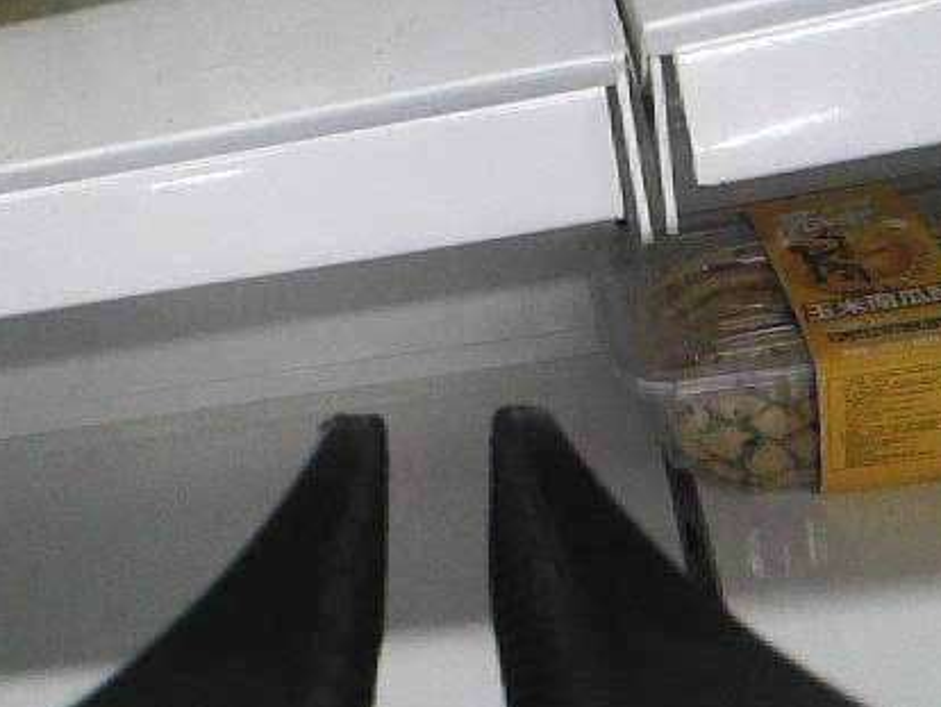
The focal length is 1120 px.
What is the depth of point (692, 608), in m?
0.081
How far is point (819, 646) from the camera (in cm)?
45.1
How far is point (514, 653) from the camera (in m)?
0.102
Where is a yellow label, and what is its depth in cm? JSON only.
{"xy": [898, 335], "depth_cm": 46.7}
